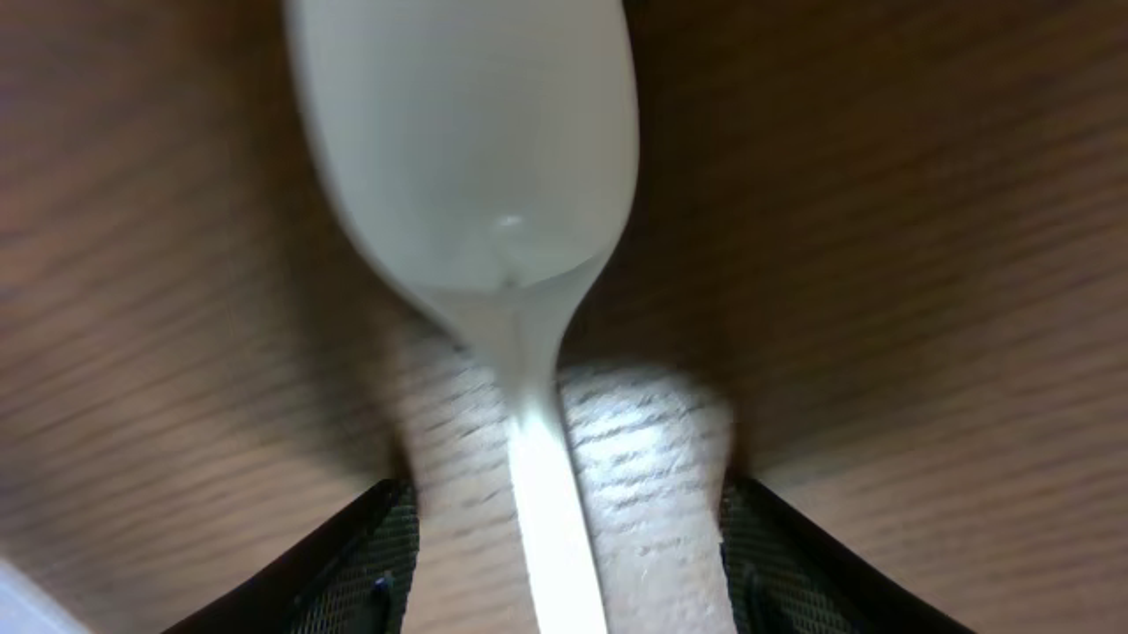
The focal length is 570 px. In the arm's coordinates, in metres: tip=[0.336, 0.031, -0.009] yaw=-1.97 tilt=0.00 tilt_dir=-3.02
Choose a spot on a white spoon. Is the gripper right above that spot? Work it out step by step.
White spoon: pixel (467, 95)
Going straight down, the gripper lands at: (557, 501)
Error right in the picture ≈ -0.011 m
Error up in the picture ≈ 0.066 m
Picture right, in the arm's axes = (cos(yaw), sin(yaw)) = (cos(-1.97), sin(-1.97)) = (-0.389, -0.921)
Picture up, in the arm's axes = (-sin(yaw), cos(yaw)) = (0.921, -0.389)
Move = error right × picture right + error up × picture up = -0.011 × (-0.389, -0.921) + 0.066 × (0.921, -0.389) = (0.065, -0.016) m
Goal = tip + move = (0.336, 0.031) + (0.065, -0.016) = (0.401, 0.015) m
Distance to move = √(0.065² + (-0.016)²) = 0.067 m
Lined up (within 0.02 m)? 0.067 ≥ 0.02, so no
